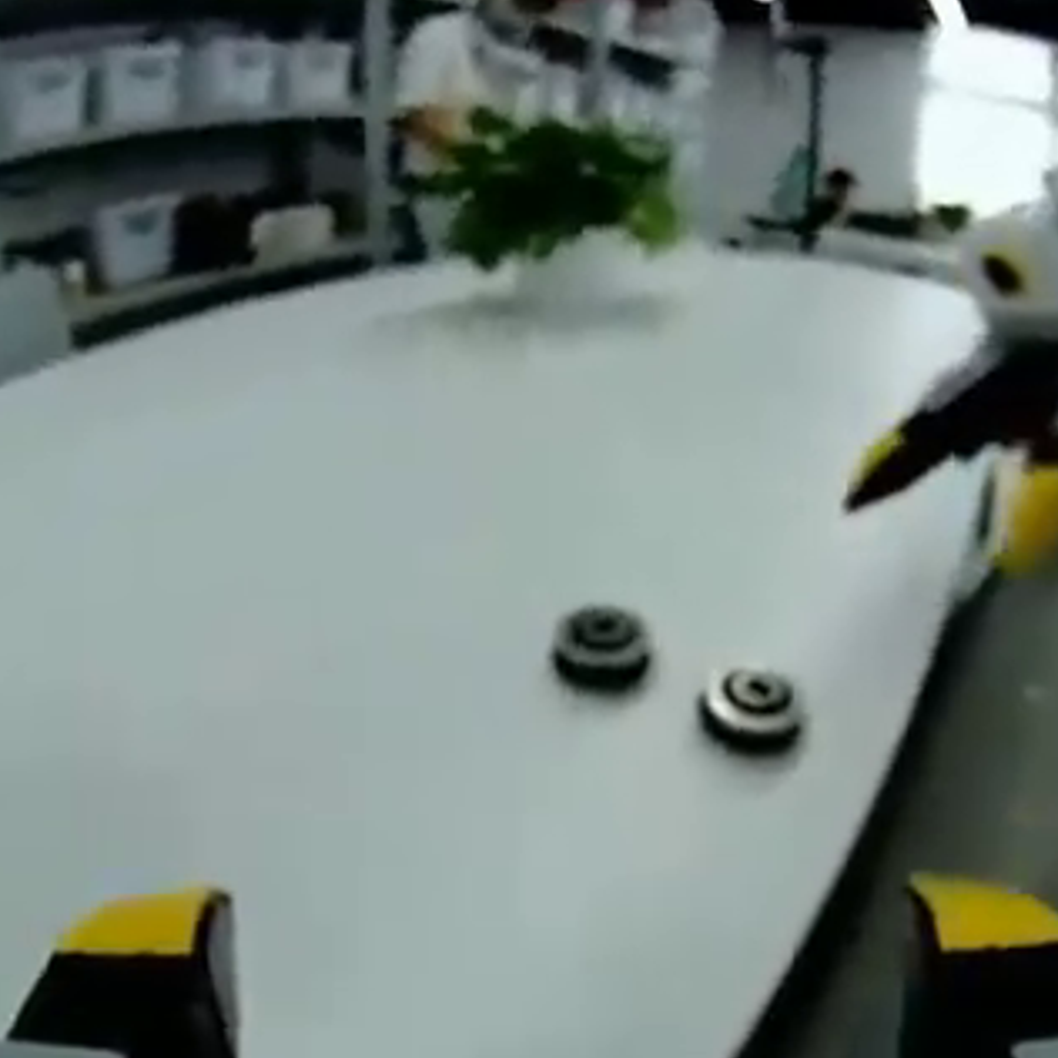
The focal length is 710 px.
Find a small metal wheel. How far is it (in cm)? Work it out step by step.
Position in the image: (604, 647)
Edge pixels: (554, 649), (647, 649)
Size in the image = 647 - 554 = 93 px
Physical size: about 4.0 cm
Depth = focal length * physical size / size in the image = 710 * 4.0 / 93 = 30.5 cm
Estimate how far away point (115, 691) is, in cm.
29.2
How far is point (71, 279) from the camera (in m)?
1.71
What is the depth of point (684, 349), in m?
0.80
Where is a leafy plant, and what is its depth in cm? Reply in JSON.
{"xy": [537, 185], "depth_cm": 81.5}
